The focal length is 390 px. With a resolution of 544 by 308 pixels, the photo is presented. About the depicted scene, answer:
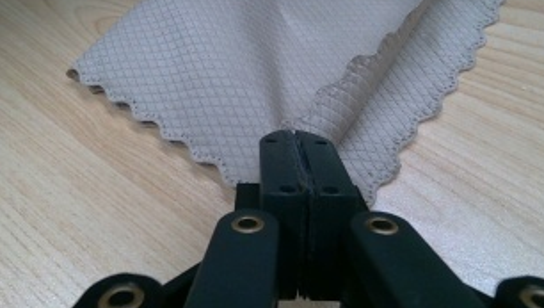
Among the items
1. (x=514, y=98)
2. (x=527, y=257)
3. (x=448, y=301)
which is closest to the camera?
(x=448, y=301)

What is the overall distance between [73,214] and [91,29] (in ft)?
0.284

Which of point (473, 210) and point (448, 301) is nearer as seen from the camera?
point (448, 301)

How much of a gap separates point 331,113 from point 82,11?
0.127 meters

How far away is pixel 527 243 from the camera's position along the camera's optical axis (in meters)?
0.107

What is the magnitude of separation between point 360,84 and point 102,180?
88 mm

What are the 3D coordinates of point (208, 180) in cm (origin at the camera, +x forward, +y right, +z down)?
(11.1, -1.8, 0.8)

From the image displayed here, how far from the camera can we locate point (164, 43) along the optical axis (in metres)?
0.138

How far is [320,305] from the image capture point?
101 millimetres

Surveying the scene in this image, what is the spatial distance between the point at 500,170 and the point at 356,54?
6.3 cm

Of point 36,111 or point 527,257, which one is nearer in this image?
point 527,257

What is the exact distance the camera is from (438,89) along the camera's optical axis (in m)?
0.136

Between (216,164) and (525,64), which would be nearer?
(216,164)

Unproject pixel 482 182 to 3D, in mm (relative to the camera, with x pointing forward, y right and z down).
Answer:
(117, 63, 8)

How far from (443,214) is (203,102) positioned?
0.077m

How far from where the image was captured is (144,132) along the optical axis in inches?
5.20

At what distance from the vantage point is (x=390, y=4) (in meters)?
0.161

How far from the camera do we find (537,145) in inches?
4.85

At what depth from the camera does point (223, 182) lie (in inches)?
4.22

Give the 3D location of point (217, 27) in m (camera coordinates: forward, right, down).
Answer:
(0.136, -0.019, -0.045)

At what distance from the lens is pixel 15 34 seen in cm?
16.3

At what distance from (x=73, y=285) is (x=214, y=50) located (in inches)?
3.34

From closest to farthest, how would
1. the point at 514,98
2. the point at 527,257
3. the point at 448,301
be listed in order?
the point at 448,301 < the point at 527,257 < the point at 514,98
